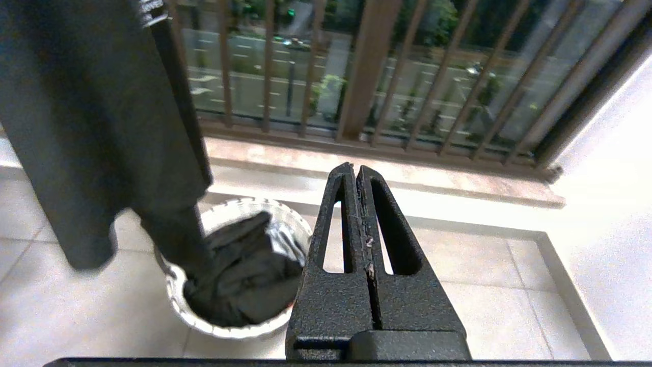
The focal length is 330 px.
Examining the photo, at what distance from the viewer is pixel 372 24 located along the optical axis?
2.985 feet

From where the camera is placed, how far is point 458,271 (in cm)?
129.0

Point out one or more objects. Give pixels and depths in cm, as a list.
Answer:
- white laundry basket [224,331]: 71.7 cm
- dark garment [244,276]: 80.8 cm

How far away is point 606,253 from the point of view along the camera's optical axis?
113.8 centimetres

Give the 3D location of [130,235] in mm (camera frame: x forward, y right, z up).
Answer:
(1152, -698, -185)

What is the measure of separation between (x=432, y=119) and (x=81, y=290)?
50.27 inches

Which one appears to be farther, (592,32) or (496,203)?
(496,203)

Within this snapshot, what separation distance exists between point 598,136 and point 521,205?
0.353m

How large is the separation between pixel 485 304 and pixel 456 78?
81.9 cm

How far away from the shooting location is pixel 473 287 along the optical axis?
125.1 cm

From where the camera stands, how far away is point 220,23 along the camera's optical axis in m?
0.916

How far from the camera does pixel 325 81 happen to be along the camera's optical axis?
42.23 inches

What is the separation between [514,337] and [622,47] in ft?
3.252

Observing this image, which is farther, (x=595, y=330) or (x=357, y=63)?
(x=595, y=330)

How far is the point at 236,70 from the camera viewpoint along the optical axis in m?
1.034

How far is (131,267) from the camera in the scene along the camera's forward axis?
1086 millimetres

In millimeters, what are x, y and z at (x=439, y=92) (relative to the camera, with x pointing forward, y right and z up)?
(1065, 362, 294)

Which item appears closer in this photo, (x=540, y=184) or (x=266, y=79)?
(x=266, y=79)
